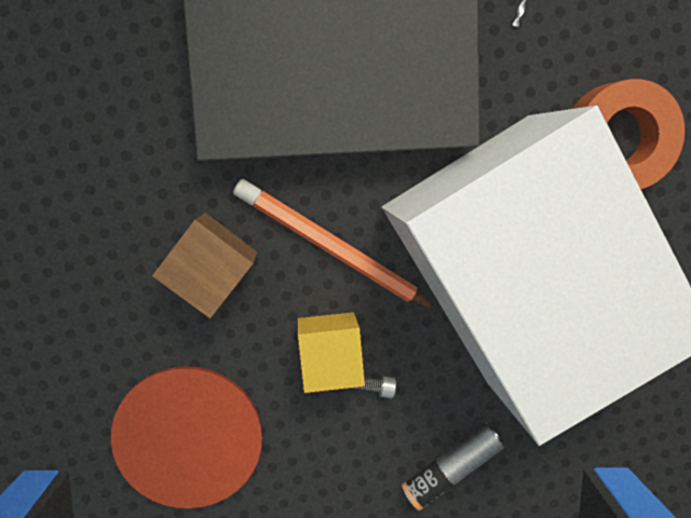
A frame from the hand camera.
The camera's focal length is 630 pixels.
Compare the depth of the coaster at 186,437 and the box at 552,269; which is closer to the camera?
The box
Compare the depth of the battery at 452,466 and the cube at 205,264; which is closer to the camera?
The cube
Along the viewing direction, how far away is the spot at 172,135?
About 34.9 cm
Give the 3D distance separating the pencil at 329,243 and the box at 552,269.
About 12.4 cm
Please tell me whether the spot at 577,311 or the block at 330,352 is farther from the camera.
The block at 330,352
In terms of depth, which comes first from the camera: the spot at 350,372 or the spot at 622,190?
The spot at 622,190
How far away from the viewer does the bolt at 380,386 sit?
About 37.5 cm
